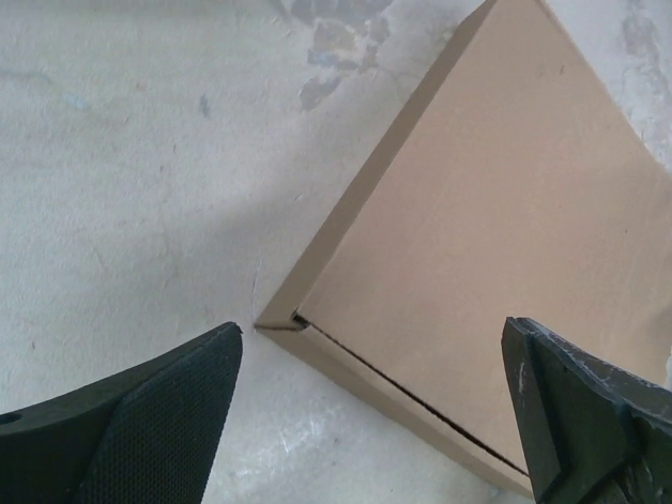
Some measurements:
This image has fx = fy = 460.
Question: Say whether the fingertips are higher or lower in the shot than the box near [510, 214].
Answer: Lower.

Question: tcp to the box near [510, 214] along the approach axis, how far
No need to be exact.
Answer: Approximately 10 centimeters.

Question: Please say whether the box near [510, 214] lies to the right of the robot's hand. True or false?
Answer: true

